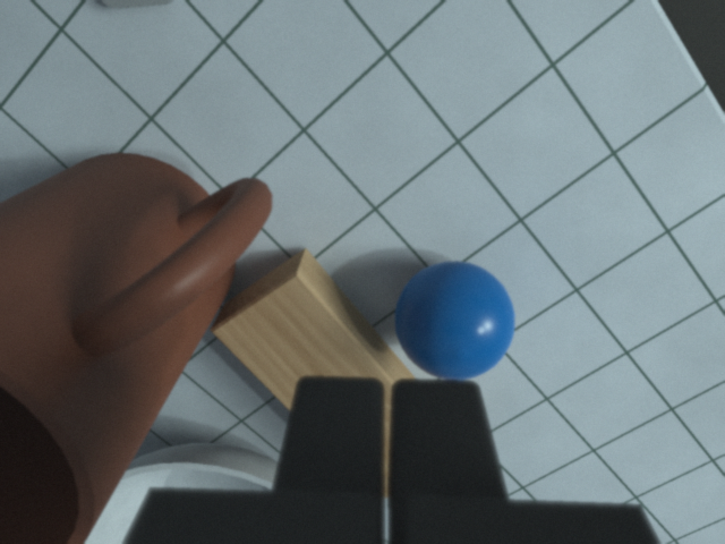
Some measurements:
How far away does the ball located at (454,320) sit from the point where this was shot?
16.3 centimeters
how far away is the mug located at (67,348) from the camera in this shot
10.5 centimeters
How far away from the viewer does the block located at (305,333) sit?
18.7 centimeters
